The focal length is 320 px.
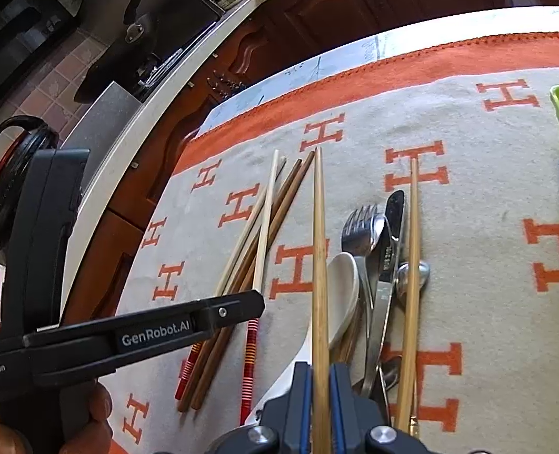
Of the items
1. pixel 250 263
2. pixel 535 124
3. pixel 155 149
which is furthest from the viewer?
pixel 155 149

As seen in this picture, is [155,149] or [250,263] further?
[155,149]

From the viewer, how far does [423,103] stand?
245 millimetres

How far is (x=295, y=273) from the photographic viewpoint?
226 millimetres

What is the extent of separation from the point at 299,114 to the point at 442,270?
25.6 cm

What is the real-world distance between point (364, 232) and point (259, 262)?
0.09 m

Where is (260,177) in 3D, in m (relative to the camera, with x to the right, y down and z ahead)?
(-0.020, -0.051, 0.326)

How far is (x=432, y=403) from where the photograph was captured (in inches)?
4.91

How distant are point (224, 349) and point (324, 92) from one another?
293mm

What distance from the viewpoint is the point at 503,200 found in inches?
6.23

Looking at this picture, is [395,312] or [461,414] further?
[395,312]

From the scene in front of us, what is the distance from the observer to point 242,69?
790 millimetres

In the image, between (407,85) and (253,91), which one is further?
(253,91)

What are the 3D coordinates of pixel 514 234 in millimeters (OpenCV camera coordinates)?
(128, -2, 144)

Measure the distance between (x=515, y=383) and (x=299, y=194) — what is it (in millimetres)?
213

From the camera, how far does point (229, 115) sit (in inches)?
19.98

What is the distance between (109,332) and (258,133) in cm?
32.2

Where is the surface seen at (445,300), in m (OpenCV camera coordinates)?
(0.087, 0.036, 0.151)

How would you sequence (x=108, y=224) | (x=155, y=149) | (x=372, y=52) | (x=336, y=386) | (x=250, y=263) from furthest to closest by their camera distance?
1. (x=155, y=149)
2. (x=108, y=224)
3. (x=372, y=52)
4. (x=250, y=263)
5. (x=336, y=386)

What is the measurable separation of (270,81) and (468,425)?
1.704ft

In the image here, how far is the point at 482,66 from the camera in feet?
0.76

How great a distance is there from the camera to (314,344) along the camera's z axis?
0.392ft

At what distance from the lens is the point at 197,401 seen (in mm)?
216
